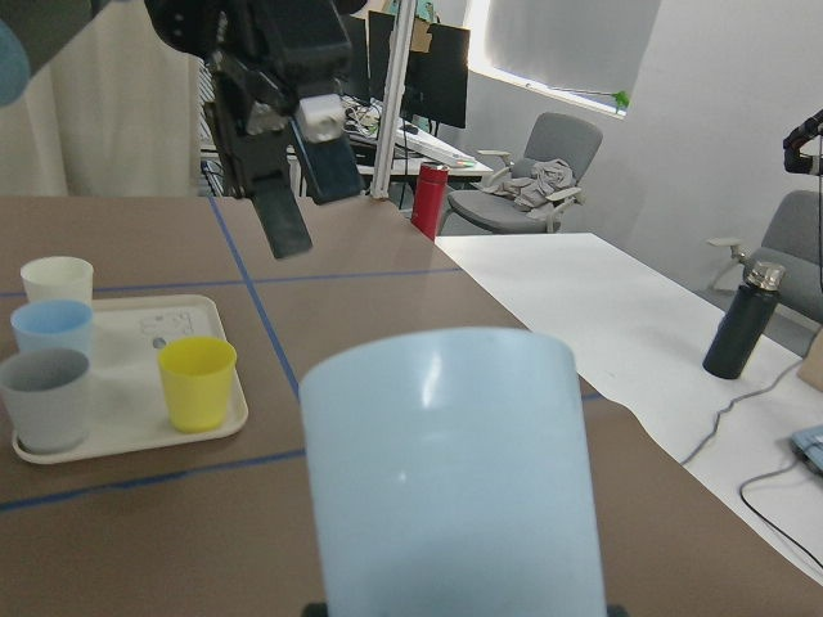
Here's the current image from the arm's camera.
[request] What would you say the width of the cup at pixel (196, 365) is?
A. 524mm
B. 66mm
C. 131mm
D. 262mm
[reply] B. 66mm
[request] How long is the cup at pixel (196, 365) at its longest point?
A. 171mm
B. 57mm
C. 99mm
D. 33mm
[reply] C. 99mm
